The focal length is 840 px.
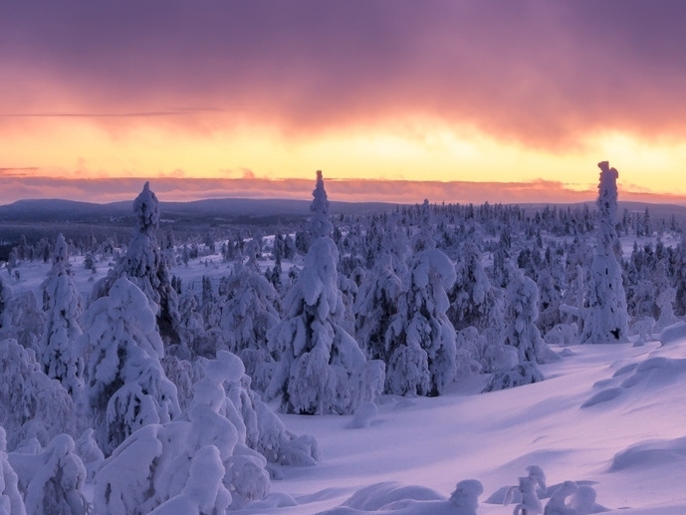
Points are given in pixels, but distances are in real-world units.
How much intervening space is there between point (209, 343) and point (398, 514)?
138 feet

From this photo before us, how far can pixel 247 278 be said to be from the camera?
163ft

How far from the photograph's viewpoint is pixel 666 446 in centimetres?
1142

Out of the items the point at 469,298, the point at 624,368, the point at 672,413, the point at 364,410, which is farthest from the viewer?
the point at 469,298

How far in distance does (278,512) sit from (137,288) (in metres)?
8.52

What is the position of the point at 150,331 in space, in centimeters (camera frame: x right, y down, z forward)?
(-508, 193, 2152)

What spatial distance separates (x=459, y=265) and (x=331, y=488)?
35.6 m

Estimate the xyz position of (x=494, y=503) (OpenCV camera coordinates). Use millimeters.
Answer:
(1786, 3000, 10703)

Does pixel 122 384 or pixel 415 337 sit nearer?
pixel 122 384

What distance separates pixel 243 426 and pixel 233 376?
131 cm

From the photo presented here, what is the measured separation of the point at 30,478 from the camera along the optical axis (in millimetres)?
16490

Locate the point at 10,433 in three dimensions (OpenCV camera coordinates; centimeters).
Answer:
(-1261, 666, 3056)

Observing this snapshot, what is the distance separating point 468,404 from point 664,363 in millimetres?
9909

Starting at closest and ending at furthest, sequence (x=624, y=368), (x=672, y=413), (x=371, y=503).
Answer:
(x=371, y=503), (x=672, y=413), (x=624, y=368)

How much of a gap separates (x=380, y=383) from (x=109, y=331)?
1735 cm

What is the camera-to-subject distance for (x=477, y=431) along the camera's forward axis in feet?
81.2

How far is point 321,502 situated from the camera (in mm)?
15545

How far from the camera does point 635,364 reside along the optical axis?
80.6 ft

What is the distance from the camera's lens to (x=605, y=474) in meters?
11.4

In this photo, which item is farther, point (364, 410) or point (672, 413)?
point (364, 410)

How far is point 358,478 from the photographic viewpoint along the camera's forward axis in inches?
826

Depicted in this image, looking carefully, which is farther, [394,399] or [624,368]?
[394,399]

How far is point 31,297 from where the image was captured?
151 feet
